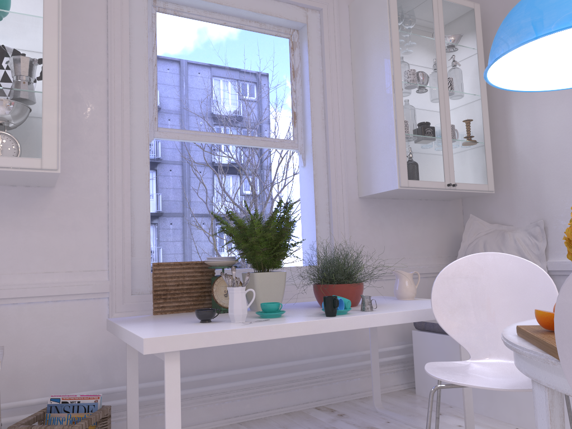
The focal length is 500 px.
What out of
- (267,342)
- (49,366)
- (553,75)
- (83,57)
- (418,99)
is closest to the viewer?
(553,75)

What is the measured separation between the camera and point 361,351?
3.11 metres

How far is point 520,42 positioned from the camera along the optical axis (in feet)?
4.57

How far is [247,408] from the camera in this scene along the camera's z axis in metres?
2.70

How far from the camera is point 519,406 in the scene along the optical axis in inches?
94.5

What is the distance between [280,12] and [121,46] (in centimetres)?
106

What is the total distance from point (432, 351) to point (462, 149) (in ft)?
4.18

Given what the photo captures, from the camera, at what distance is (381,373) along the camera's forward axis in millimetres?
3152

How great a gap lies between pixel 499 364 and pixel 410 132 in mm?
1554

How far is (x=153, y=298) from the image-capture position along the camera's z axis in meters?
2.25

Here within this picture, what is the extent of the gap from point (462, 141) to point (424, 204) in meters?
0.54

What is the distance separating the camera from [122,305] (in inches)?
96.9

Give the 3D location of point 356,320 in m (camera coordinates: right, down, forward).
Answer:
(0.27, 0.41, 1.90)

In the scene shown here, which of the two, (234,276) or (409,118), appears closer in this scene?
(234,276)

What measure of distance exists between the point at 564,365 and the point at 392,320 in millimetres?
1099

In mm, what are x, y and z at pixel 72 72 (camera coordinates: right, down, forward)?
(-1064, -708, 2468)

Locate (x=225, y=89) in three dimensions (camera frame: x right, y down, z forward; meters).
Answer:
(-0.37, -0.76, 3.02)

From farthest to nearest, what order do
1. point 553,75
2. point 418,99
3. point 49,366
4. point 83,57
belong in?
point 418,99, point 83,57, point 49,366, point 553,75

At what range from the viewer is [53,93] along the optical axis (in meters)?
2.05

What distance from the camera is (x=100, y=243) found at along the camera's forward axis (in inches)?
96.4

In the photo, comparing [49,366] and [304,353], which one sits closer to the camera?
[49,366]

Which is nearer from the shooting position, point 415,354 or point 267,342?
point 267,342

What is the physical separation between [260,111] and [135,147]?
86 cm
